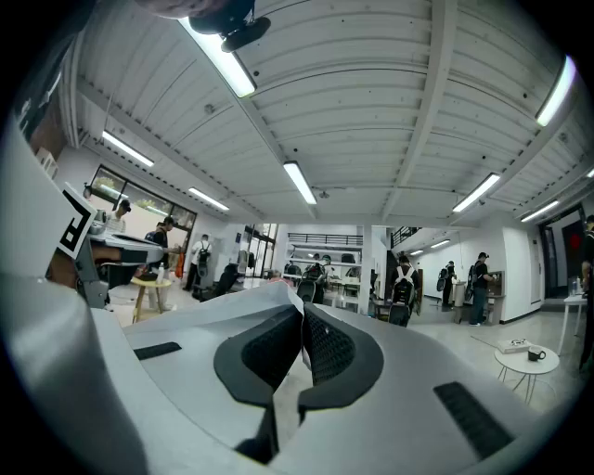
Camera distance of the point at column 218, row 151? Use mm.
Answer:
1958 mm
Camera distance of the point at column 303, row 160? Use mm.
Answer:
2139 mm
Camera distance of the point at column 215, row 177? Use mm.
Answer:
2701 mm
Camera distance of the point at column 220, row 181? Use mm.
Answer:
2844 mm
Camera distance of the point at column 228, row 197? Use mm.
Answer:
3295 mm
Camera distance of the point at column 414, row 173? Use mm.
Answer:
1879 mm
